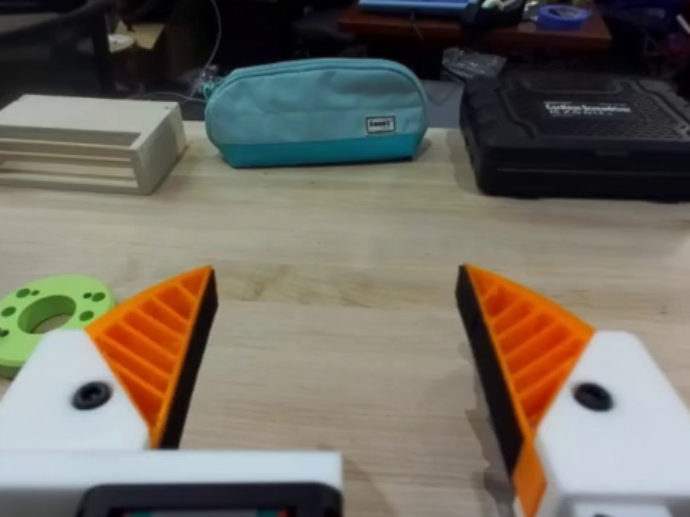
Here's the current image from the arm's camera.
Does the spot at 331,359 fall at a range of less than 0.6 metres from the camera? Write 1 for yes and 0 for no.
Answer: 1
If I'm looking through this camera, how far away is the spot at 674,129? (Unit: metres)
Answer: 0.507 metres, roughly.
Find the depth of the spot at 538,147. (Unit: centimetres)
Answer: It's about 49.0 centimetres away.
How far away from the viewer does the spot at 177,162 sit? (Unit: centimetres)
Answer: It's about 57.1 centimetres away.
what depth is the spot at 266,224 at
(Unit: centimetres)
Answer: Around 48.4 centimetres.
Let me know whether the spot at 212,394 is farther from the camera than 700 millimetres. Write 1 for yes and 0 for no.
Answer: 0
